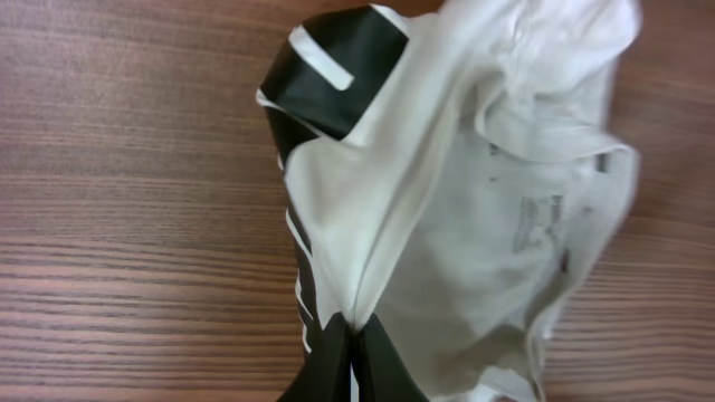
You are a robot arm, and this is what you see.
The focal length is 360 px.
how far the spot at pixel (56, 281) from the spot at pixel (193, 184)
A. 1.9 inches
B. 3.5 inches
B
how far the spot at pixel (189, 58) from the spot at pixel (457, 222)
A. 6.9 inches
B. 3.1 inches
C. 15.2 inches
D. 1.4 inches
A
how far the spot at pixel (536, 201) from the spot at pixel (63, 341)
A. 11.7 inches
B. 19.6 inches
A
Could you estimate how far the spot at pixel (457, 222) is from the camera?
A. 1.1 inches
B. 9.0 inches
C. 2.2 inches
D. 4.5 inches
B
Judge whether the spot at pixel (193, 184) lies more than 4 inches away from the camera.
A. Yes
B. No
A
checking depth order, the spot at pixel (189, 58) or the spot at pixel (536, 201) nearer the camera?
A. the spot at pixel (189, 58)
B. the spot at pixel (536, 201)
A
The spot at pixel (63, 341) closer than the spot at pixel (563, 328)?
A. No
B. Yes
B
